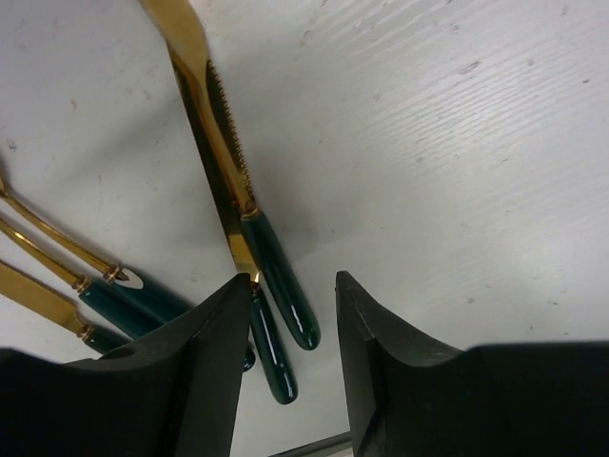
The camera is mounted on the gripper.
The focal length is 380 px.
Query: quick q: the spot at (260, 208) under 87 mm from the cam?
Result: No.
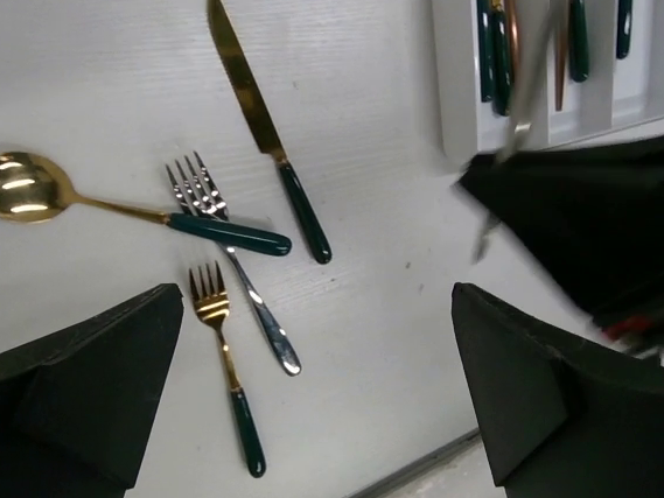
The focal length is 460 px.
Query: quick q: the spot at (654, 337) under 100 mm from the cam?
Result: No.
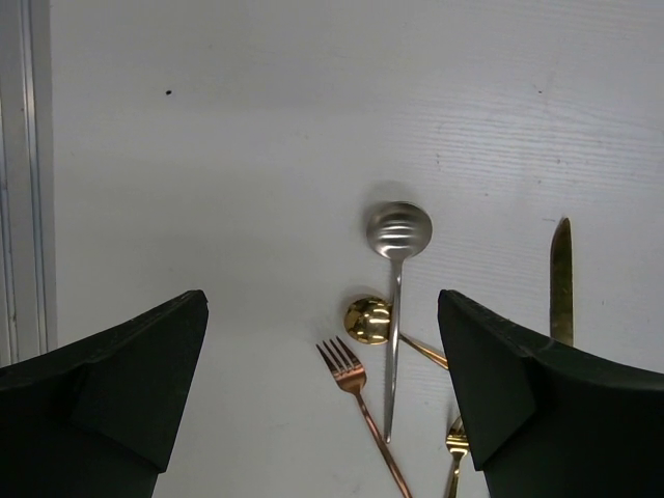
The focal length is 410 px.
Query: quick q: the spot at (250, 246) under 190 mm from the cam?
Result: No.
